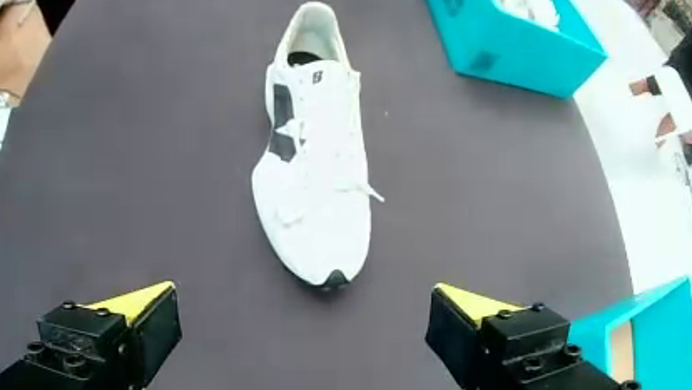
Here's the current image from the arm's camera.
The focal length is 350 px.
**Question:** I need the width of the sneaker. (Unit: cm)
**Answer:** 9.6 centimetres

**Question:** Is the sneaker nearer the camera than the shoebox near x=490, y=44, or is it the reverse?
**Answer:** the sneaker

